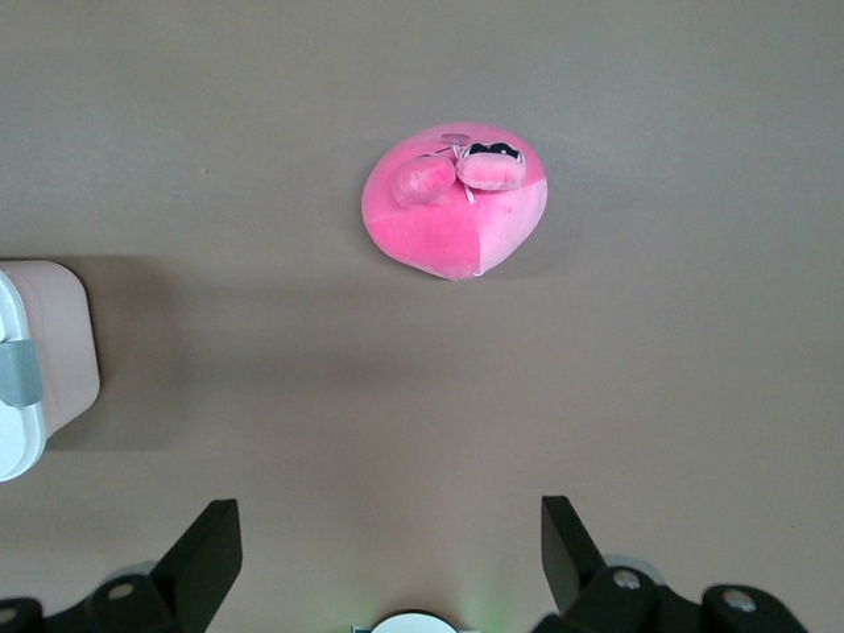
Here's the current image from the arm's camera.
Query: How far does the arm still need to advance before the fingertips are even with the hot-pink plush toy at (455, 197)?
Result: About 0.284 m.
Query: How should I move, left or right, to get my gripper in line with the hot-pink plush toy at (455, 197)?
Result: Right.
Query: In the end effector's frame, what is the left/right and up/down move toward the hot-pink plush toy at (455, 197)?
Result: Right by 0.039 m, up by 0.130 m.
